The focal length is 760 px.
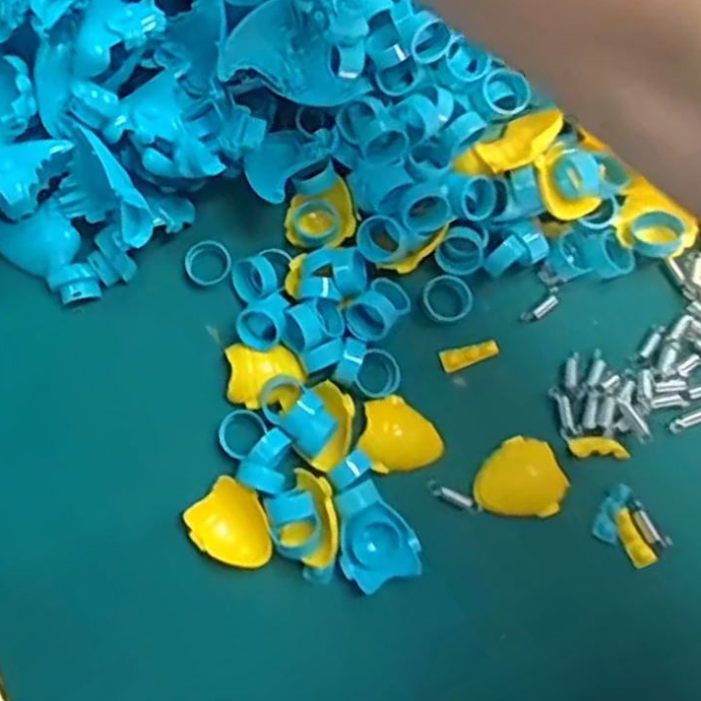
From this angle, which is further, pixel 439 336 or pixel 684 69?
pixel 439 336

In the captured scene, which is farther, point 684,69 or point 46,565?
point 46,565

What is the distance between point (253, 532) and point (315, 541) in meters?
0.03

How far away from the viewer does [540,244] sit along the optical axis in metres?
0.44

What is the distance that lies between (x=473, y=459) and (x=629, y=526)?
8.2cm

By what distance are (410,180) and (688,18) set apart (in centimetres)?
18.7

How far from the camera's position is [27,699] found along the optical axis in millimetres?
385

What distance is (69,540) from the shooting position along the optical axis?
42.3 cm

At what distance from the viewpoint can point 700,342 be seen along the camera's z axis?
0.46 metres

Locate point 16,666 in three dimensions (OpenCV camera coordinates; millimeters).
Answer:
(-173, 161, 387)

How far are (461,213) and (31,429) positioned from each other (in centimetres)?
27.3

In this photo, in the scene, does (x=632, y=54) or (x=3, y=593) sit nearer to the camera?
(x=632, y=54)

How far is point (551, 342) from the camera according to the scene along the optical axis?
44.7 cm

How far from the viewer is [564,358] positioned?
44.6 cm

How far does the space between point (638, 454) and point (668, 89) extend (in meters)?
0.24

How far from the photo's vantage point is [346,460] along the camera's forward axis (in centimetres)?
40.5

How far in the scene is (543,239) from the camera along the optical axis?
1.428 feet

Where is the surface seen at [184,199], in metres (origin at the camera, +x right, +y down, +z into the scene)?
(-0.095, -0.087, 0.420)

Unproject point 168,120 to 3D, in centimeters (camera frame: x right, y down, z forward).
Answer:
(-9.2, -11.7, 36.7)

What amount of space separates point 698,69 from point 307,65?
218 mm

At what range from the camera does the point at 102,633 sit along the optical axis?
1.370ft
